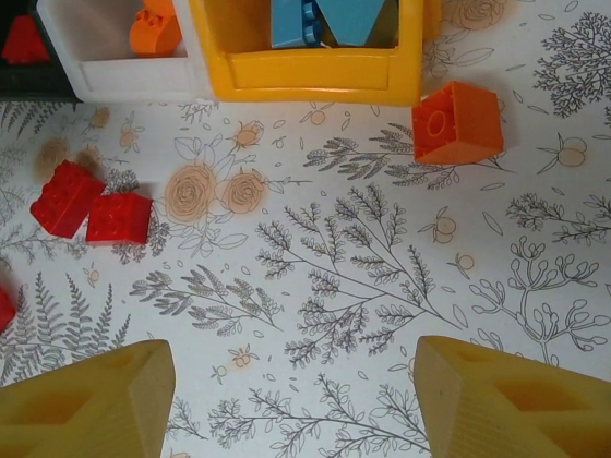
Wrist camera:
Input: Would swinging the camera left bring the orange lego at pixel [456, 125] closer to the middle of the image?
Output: no
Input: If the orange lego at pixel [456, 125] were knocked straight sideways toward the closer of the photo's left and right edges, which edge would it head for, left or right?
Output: right
